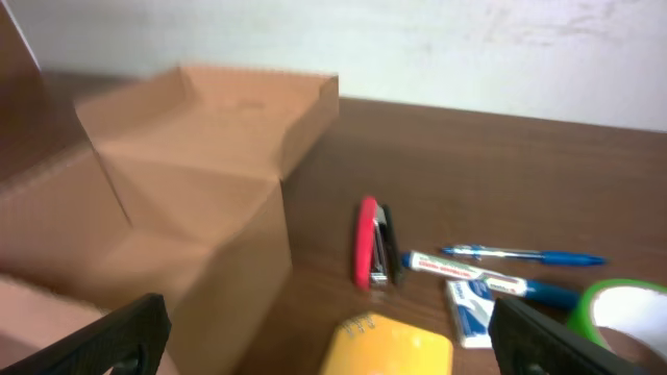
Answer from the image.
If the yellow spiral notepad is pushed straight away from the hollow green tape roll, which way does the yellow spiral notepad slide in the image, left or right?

left

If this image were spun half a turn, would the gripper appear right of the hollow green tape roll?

yes

